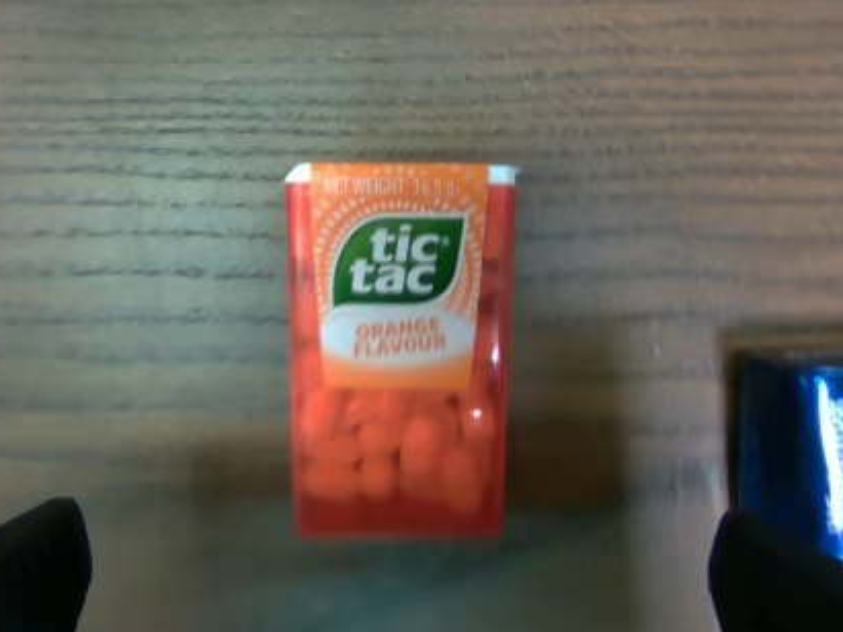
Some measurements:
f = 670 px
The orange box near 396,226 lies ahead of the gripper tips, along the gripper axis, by 3 centimetres.
